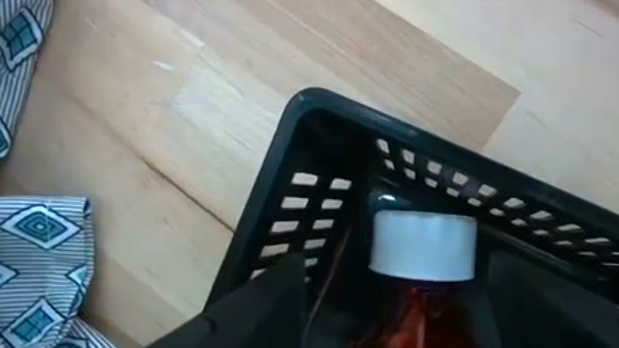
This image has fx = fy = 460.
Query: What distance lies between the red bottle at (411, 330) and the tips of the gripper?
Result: roughly 0.018 m
